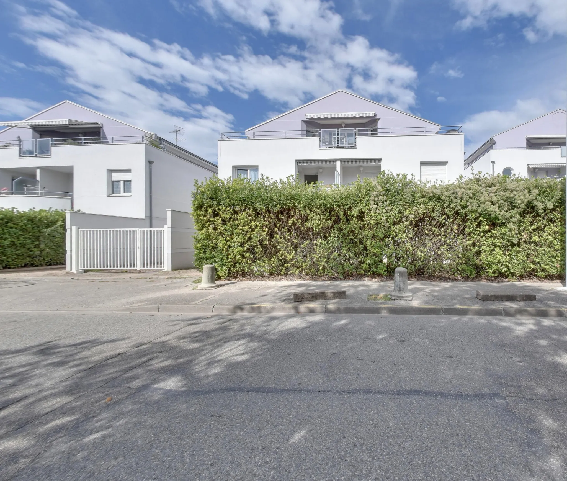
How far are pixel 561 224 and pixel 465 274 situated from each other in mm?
3019

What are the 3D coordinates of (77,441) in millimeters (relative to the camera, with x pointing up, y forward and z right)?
(-1476, 2441, -1513)

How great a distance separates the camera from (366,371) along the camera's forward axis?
3639 millimetres

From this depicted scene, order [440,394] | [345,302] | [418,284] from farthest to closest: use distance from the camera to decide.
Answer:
[418,284] > [345,302] > [440,394]

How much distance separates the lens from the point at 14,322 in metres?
6.20

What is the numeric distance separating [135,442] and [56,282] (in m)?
11.0

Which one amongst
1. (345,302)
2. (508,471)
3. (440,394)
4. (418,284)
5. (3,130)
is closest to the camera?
(508,471)

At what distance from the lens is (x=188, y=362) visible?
13.1ft

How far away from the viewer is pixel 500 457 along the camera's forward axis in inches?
86.1

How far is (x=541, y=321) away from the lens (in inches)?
229

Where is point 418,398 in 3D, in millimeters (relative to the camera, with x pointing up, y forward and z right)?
(-1429, 3008, 1223)

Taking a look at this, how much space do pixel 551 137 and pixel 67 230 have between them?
34031 millimetres

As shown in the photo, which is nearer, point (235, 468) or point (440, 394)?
point (235, 468)

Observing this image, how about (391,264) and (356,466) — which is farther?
(391,264)

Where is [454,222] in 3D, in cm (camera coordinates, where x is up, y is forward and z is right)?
(55, 999, 515)

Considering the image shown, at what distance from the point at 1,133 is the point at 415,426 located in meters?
35.1

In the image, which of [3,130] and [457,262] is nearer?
[457,262]

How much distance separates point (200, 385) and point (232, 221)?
754cm

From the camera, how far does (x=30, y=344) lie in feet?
15.8

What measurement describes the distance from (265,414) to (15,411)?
7.21ft

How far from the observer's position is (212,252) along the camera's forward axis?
1059 centimetres

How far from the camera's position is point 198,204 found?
1070 cm

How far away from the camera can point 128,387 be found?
332 cm
